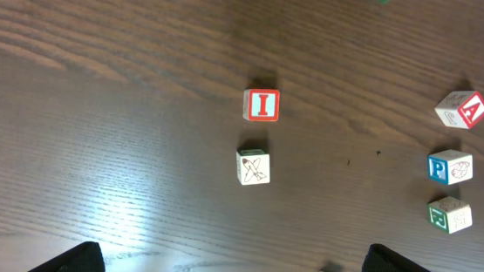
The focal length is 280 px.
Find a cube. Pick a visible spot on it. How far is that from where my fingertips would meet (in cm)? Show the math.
Where the fingertips would meet: at (227, 257), depth ≈ 9.5 cm
Cube: at (461, 109), depth ≈ 30.0 cm
Forward = object depth - fingertip depth = 30.0 - 9.5 = 20.5 cm
Right of the fingertips ≈ 24.8 cm
Down from the fingertips ≈ -8.5 cm
Total distance = √(forward² + right² + down²) = √(20.5² + 24.8² + (-8.5)²) = 33.3 cm
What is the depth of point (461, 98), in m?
0.307
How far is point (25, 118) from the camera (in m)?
0.278
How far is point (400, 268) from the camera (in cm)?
7.6
